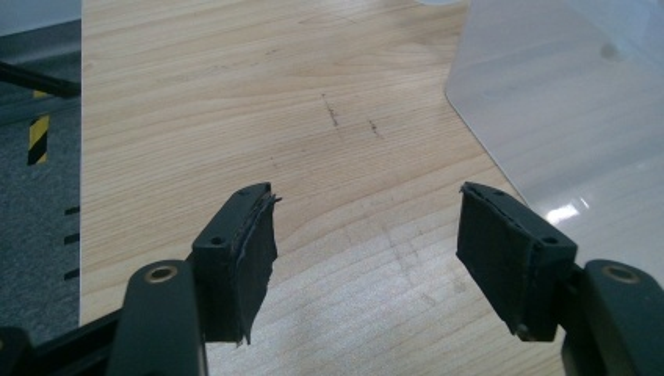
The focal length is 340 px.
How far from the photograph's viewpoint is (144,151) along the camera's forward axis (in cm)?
20.1

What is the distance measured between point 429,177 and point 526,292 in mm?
120

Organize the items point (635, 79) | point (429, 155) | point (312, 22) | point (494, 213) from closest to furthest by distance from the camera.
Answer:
1. point (494, 213)
2. point (635, 79)
3. point (429, 155)
4. point (312, 22)

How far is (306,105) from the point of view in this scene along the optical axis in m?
0.22

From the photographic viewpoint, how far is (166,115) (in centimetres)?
21.6

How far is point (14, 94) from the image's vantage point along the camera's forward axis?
41.40 inches

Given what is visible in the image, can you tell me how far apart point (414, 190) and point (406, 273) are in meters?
0.05

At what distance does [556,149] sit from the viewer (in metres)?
0.15

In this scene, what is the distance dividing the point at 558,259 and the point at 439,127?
14.9 cm

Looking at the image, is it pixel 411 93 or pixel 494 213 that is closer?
pixel 494 213

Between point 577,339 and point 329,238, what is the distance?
11.6 centimetres

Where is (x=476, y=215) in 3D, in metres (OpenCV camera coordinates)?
(0.039, 0.008, 0.093)

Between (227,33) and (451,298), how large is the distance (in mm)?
239

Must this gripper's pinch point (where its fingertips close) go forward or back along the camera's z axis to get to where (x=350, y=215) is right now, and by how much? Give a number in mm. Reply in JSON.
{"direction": "forward", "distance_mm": 64}

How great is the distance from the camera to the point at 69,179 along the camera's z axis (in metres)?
0.89

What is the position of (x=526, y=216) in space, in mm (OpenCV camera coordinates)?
(46, 7, 80)

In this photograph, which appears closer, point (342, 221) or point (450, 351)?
point (450, 351)

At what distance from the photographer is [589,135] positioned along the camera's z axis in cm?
13.6

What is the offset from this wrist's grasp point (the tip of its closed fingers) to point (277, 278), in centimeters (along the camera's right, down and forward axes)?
(-3.6, 3.5, 4.8)

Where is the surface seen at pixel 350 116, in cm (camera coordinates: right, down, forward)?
(1.1, -4.4, 21.3)

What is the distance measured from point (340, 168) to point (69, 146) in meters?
1.06

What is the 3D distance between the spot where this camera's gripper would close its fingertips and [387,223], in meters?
0.07

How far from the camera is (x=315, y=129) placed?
20.8 centimetres

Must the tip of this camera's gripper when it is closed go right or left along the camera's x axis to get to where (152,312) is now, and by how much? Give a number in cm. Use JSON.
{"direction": "left", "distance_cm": 4.0}

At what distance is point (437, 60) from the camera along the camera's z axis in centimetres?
24.0

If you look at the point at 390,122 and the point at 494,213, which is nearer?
the point at 494,213

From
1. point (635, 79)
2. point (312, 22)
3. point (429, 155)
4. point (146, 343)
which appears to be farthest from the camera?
point (312, 22)
